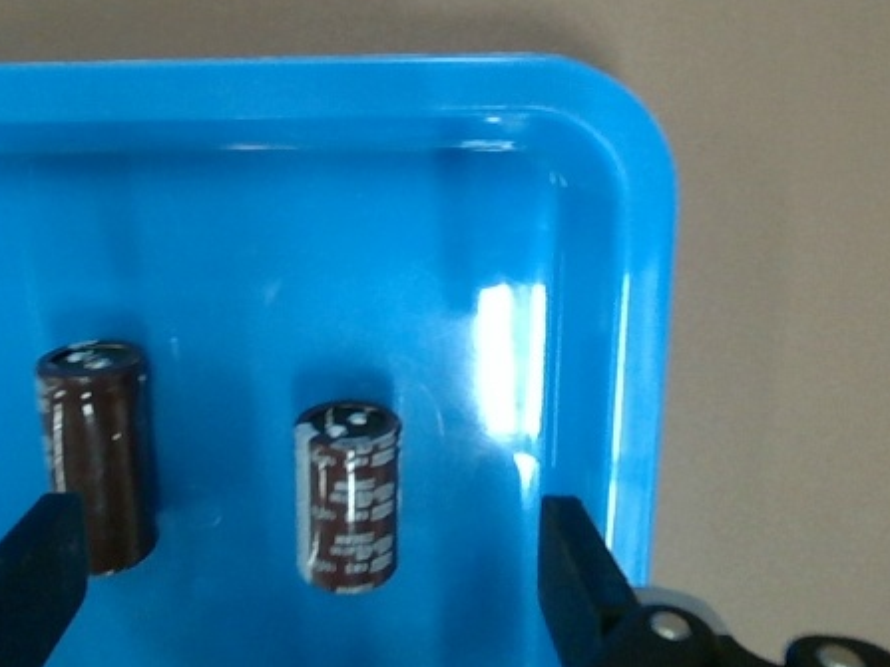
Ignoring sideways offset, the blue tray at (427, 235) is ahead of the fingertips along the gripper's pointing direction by 6 centimeters.
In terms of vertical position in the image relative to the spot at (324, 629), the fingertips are further up.
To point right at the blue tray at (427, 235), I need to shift 3 centimeters right and 6 centimeters up.
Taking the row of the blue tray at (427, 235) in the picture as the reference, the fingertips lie below it.
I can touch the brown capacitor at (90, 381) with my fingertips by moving 6 centimeters left, 2 centimeters up and 5 centimeters forward.
